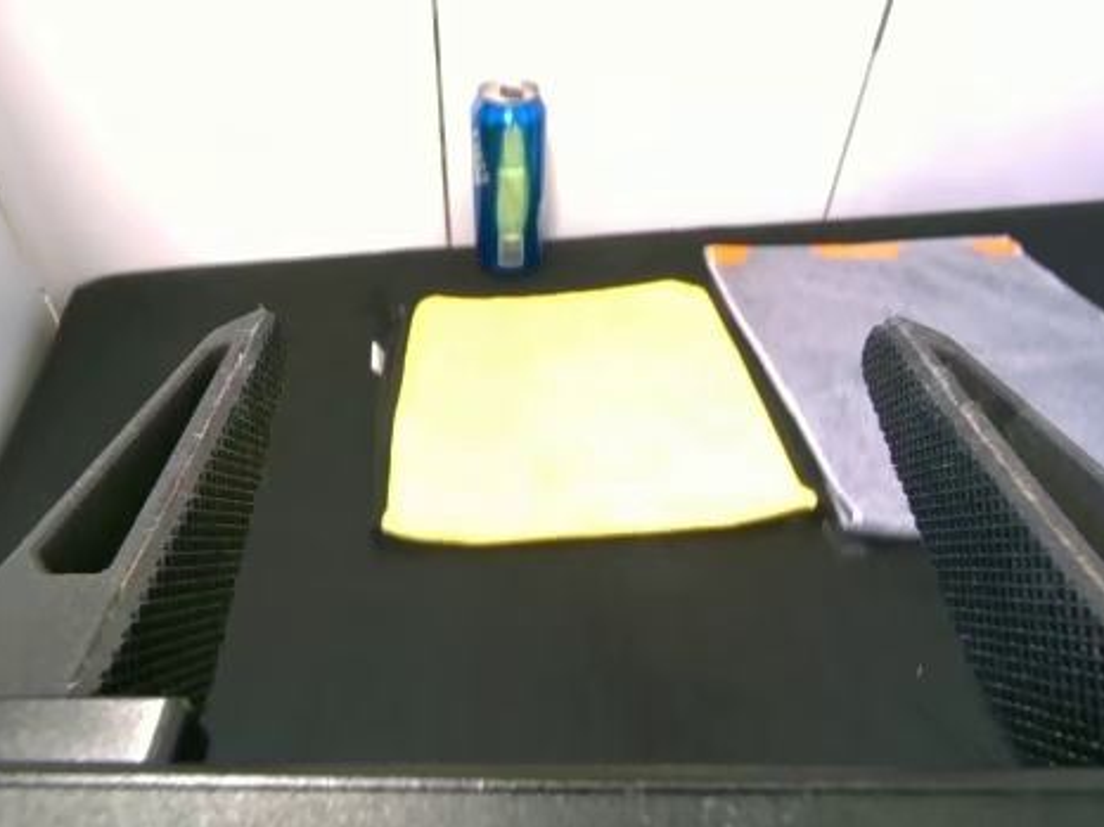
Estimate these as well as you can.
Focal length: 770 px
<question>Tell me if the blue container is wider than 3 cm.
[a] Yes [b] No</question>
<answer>a</answer>
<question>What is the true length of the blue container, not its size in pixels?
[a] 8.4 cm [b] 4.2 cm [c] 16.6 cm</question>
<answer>c</answer>
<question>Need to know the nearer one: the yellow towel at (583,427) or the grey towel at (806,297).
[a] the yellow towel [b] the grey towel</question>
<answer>a</answer>
